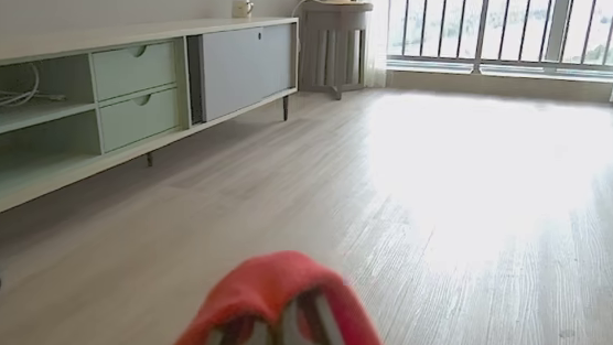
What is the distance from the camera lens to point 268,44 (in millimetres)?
2480

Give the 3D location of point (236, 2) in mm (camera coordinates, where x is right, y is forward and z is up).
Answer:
(-350, 2694, 841)

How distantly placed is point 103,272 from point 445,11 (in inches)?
120.15

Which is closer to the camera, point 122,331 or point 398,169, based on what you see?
point 122,331

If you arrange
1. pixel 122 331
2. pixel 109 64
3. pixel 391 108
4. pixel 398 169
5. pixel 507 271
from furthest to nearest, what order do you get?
1. pixel 391 108
2. pixel 398 169
3. pixel 109 64
4. pixel 507 271
5. pixel 122 331

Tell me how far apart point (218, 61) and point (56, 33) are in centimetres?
58.2

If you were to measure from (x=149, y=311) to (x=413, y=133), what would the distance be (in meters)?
1.732

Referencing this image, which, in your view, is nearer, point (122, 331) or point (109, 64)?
point (122, 331)

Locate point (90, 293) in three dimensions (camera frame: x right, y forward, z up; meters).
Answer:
(-0.493, 1.205, -0.278)

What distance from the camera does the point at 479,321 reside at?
1.141 metres

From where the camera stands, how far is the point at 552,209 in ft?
5.627

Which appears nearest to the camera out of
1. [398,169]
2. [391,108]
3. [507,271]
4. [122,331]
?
[122,331]

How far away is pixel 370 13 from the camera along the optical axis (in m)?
3.558

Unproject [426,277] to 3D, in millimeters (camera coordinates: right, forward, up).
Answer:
(283, 1310, -251)

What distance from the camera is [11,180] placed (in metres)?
1.368

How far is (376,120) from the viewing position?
2.849 meters

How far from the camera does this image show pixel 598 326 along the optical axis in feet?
3.697

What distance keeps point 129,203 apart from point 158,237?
0.302 metres

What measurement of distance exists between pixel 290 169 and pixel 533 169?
0.911 metres

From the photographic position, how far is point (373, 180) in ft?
6.449

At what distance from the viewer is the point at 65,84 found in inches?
60.41

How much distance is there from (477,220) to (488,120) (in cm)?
135.0

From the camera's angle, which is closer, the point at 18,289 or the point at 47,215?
the point at 18,289
